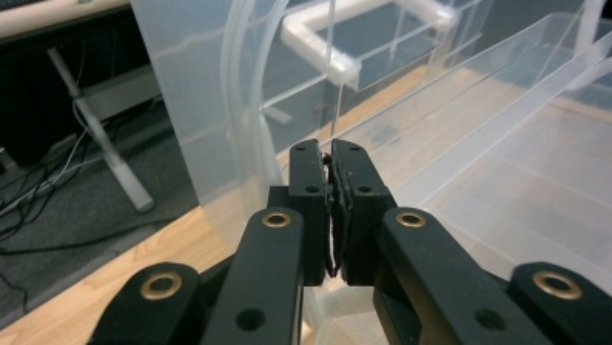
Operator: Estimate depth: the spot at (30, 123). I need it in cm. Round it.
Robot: about 155cm
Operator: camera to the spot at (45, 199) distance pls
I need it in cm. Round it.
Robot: about 143cm
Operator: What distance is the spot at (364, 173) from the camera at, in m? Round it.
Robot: about 0.10m
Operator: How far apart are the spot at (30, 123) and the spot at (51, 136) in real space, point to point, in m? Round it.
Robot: about 0.11m
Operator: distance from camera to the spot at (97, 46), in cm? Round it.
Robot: about 151cm
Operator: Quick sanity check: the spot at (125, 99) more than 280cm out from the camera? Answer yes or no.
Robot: no
